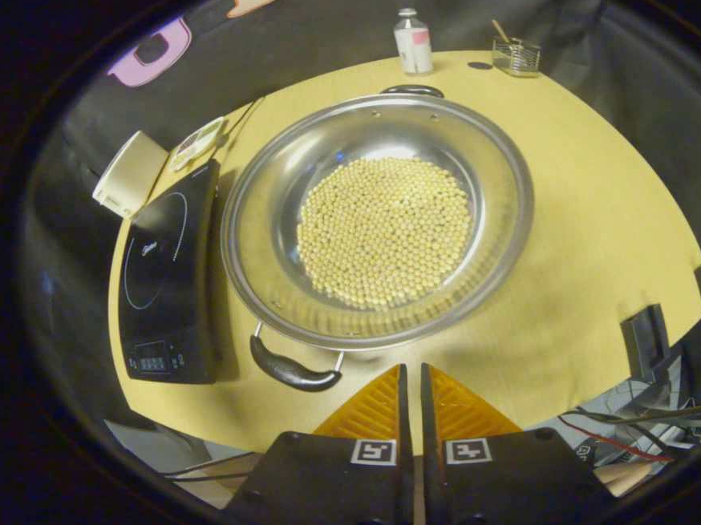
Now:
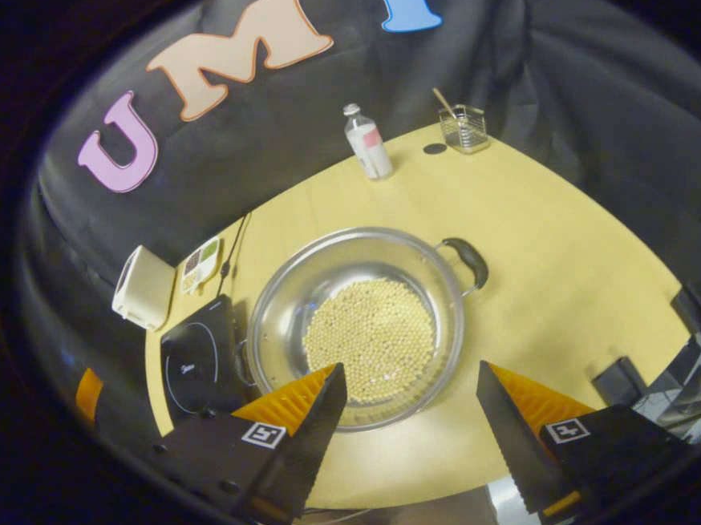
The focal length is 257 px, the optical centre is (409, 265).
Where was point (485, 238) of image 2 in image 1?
[525, 142]
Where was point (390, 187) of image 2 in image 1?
[427, 84]
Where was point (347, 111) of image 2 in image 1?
[403, 12]
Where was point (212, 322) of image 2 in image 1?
[192, 192]
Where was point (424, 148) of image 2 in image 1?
[469, 63]
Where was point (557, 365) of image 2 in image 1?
[586, 286]
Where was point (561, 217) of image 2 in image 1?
[601, 151]
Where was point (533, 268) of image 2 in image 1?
[572, 182]
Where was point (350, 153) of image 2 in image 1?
[392, 51]
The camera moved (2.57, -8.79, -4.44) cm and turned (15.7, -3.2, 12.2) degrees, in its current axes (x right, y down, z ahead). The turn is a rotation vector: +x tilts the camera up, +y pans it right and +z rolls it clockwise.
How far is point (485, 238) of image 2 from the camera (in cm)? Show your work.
Match in image 1: (525, 142)
Lens distortion: too large to triangulate
Depth ≈ 35.8 cm
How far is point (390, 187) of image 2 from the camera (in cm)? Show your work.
Match in image 1: (427, 84)
Lens distortion: too large to triangulate
Depth ≈ 48.6 cm
